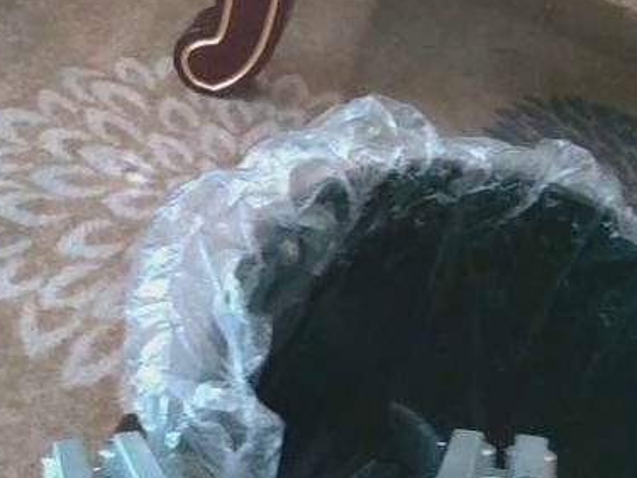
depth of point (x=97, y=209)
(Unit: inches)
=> 21.1 in.
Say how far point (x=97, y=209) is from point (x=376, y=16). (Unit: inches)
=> 20.5 in.
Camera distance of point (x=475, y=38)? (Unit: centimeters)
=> 95.1 cm.
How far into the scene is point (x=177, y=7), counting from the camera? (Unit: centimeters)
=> 77.4 cm.
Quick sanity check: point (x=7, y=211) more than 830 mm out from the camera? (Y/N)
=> N.
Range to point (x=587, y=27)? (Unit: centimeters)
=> 109.5 cm.
